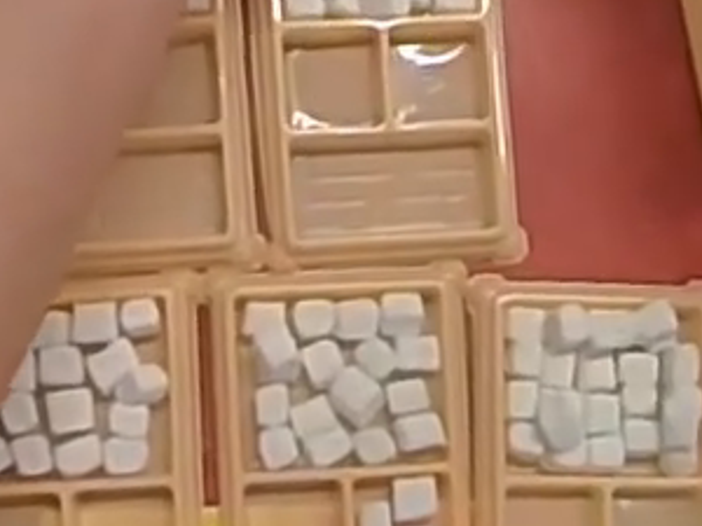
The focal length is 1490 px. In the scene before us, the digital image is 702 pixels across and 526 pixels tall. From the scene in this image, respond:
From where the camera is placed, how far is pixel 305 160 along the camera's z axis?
0.472 meters

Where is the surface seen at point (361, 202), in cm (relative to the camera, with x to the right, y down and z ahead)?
(0.4, -1.9, 47.4)

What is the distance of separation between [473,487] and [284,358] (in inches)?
2.78

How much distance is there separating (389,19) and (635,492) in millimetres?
165

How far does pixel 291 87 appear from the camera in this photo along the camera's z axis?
1.553 ft

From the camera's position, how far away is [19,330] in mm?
362

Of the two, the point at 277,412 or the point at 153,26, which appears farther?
the point at 277,412

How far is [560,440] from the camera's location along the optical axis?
446 mm

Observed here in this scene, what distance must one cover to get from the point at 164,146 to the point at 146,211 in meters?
0.021

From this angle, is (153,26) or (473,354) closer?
(153,26)

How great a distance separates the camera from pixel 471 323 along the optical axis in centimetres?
46.8

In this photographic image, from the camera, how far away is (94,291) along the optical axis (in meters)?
0.458

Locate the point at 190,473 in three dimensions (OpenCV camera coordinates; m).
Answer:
(-0.048, 0.064, 0.454)

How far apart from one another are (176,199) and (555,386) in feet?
0.429

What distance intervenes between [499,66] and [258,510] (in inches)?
6.26

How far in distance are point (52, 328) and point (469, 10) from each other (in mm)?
163

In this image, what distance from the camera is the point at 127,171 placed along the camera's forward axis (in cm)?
47.0

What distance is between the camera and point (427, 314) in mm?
464

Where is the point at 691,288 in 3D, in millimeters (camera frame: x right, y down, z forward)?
(108, 8, 468)

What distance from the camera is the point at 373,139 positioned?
0.466 m

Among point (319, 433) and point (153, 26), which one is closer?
point (153, 26)
